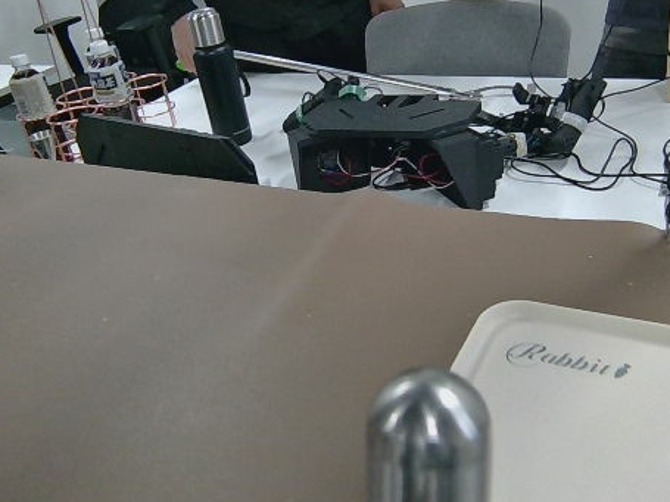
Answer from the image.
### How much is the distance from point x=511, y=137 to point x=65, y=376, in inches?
27.1in

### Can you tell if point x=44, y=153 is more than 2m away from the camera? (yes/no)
no

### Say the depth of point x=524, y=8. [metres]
1.343m

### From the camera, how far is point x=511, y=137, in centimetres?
99.2cm

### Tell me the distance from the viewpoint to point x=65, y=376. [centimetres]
59.4cm

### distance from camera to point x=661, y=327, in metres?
0.504m

